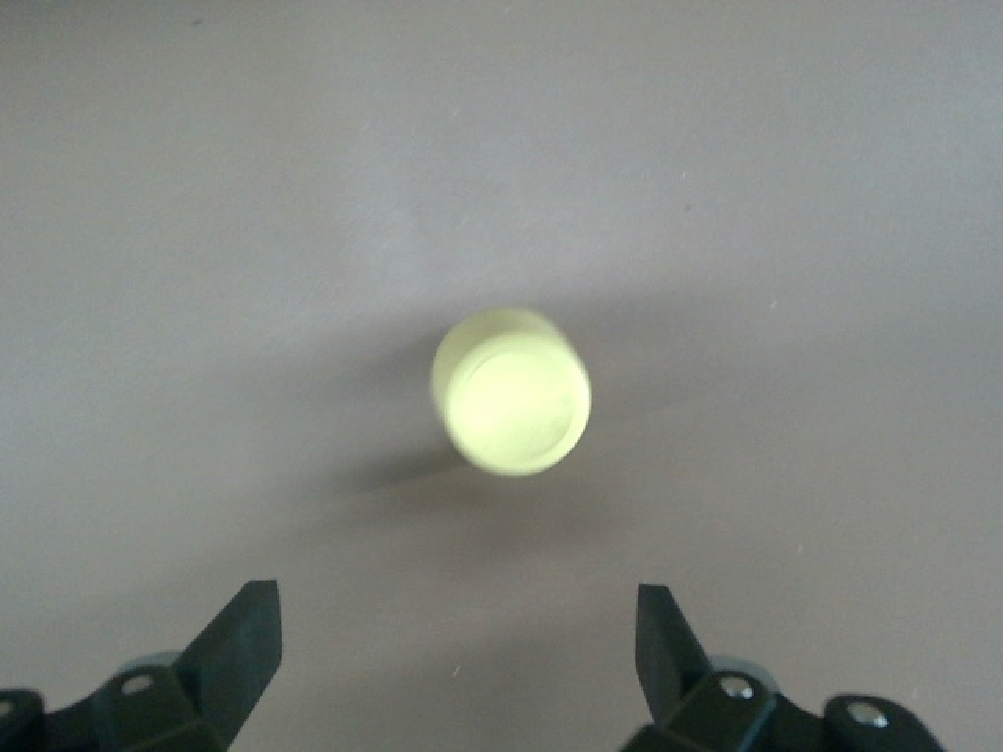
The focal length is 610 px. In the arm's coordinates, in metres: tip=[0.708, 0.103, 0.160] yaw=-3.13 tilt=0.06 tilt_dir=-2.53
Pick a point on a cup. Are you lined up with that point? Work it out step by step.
Cup: pixel (516, 394)
Where the gripper would land: (468, 465)
Offset right in the image ≈ 0.020 m
Offset up in the image ≈ 0.047 m
Image right, in the arm's axes = (cos(yaw), sin(yaw)) = (cos(-3.13), sin(-3.13)) = (-1.000, -0.012)
Image up, in the arm's axes = (-sin(yaw), cos(yaw)) = (0.012, -1.000)
Move = offset right × image right + offset up × image up = 0.020 × (-1.000, -0.012) + 0.047 × (0.012, -1.000) = (-0.019, -0.047) m
New position = tip + move = (0.708, 0.103) + (-0.019, -0.047) = (0.689, 0.056) m
Distance to move = √((-0.019)² + (-0.047)²) = 0.051 m
Lined up (within 0.02 m)? 0.051 ≥ 0.02, so no
